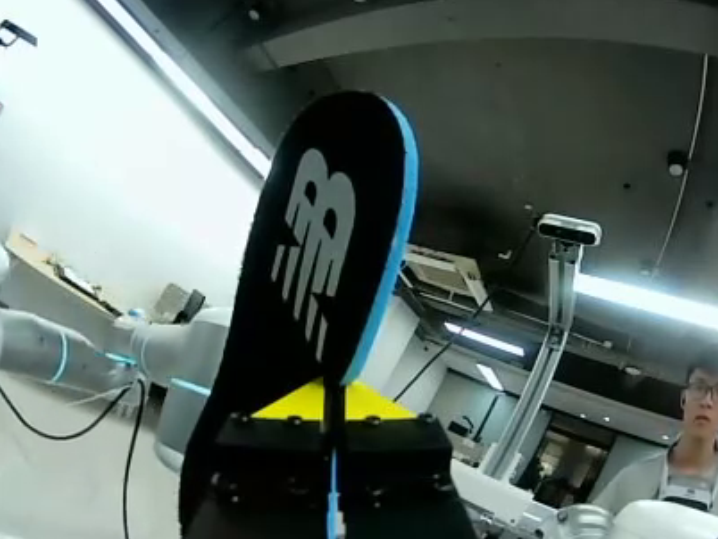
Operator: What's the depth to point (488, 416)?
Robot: approx. 6.61 m
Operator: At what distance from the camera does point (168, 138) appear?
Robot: approx. 2.71 m
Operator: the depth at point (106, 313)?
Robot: approx. 2.21 m
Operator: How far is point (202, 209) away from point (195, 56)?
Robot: approx. 1.36 m
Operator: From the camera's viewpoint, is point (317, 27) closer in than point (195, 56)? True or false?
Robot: true
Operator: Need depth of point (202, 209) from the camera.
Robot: approx. 3.13 m
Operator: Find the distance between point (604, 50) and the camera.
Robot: approx. 1.53 m
